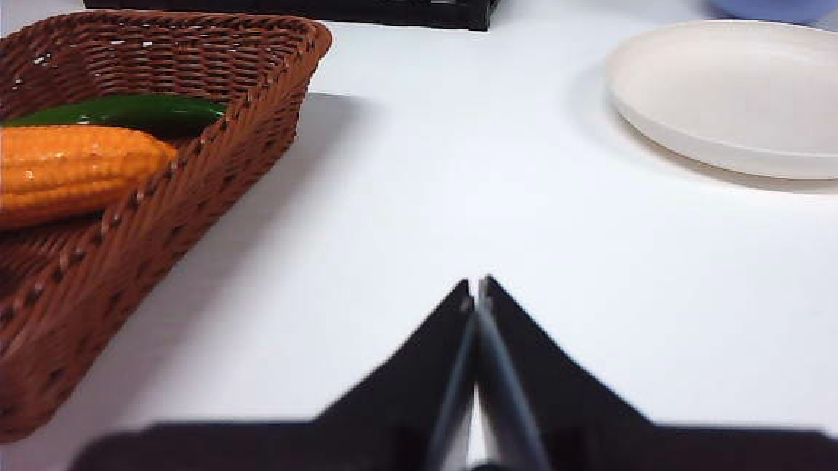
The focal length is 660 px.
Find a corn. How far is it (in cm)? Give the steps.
Pixel: (60, 171)
Edge pixels: (88, 126), (88, 212)
Size in pixels = 212 - 126 = 86 px
Actual size ≈ 3.9 cm
Distance = focal length × actual size / size in pixels = 660 × 3.9 / 86 = 29.9 cm
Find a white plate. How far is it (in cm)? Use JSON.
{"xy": [762, 98], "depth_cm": 42.9}
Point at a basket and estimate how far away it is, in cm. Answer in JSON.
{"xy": [76, 276], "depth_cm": 20.7}
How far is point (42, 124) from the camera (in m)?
0.331
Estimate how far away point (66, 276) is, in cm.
20.3
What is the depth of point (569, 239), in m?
0.318
